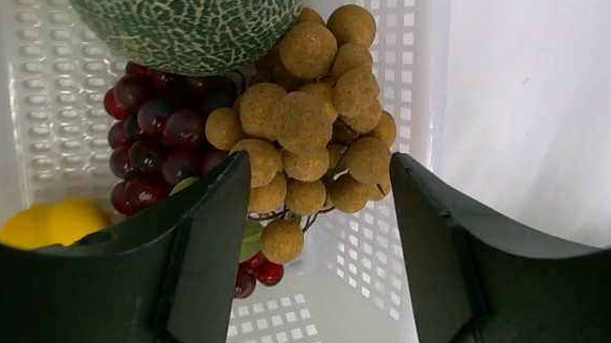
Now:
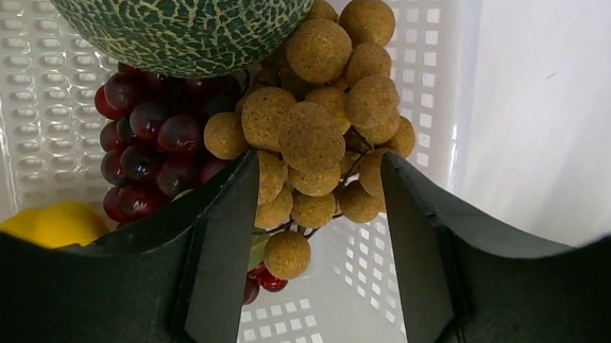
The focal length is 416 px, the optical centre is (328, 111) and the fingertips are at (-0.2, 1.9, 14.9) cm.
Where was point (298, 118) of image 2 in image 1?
[290, 104]
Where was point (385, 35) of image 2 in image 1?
[367, 38]
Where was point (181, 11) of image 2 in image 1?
[189, 10]
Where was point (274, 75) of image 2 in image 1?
[268, 75]
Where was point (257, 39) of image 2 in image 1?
[254, 37]
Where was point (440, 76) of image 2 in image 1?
[417, 73]
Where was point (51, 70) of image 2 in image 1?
[63, 76]
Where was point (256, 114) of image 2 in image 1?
[253, 104]
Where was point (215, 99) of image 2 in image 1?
[214, 98]
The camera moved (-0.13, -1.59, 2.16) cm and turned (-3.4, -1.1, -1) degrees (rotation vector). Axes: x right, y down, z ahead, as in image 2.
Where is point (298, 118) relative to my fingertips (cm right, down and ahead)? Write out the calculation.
Match in image 1: (290, 104)
Lens distortion: small
Corrected for the turn = (290, 104) rotated by (3.4, 1.1, 1) degrees = (298, 79)
Parallax in y = 79 − 118 = -39 px
Pixels from centre = 79 − 111 = -32 px
Depth = (focal length × move down − pixels from centre × move ahead) / parallax = (416 × (-1.59) − (-32) × 2.16) / (-39) = (-661.44 − (-69.12)) / (-39) = -592.32 / (-39) = 15.2 cm
Right of the camera = (x − centre x) × depth / focal length = (298 − 328) × 15.2 / 416 = -1.1 cm
Down from the camera = (y − centre y) × depth / focal length = (118 − 111) × 15.2 / 416 = 0.3 cm
From the fingertips = (right, down, depth) − fingertips = (-1.1, 0.3, 15.2) − (-0.2, 1.9, 14.9) = (-0.9, -1.6, 0.3) cm
Between the fingers? maybe
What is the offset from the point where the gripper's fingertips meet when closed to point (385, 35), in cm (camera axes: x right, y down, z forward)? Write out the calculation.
Match in image 1: (367, 38)
Lens distortion: small
Corrected for the turn = (367, 38) rotated by (3.4, 1.1, 1) degrees = (377, 13)
Parallax in y = 13 − 35 = -22 px
Pixels from centre = 13 − 111 = -98 px
Depth = (focal length × move down − pixels from centre × move ahead) / parallax = (416 × (-1.59) − (-98) × 2.16) / (-22) = (-661.44 − (-211.68)) / (-22) = -449.76 / (-22) = 20.4 cm
Right of the camera = (x − centre x) × depth / focal length = (385 − 328) × 20.4 / 416 = 2.8 cm
Down from the camera = (y − centre y) × depth / focal length = (35 − 111) × 20.4 / 416 = -3.7 cm
From the fingertips = (right, down, depth) − fingertips = (2.8, -3.7, 20.4) − (-0.2, 1.9, 14.9) = (3.0, -5.6, 5.5) cm
Between the fingers? no
